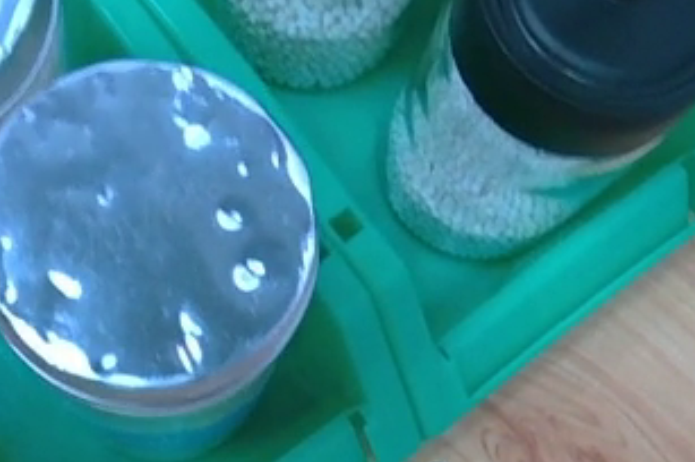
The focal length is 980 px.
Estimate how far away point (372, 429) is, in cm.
26.0
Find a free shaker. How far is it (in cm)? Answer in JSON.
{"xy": [594, 28], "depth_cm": 20.8}
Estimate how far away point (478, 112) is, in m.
0.233
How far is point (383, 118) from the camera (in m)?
0.320
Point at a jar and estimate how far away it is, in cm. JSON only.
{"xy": [141, 204], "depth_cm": 15.6}
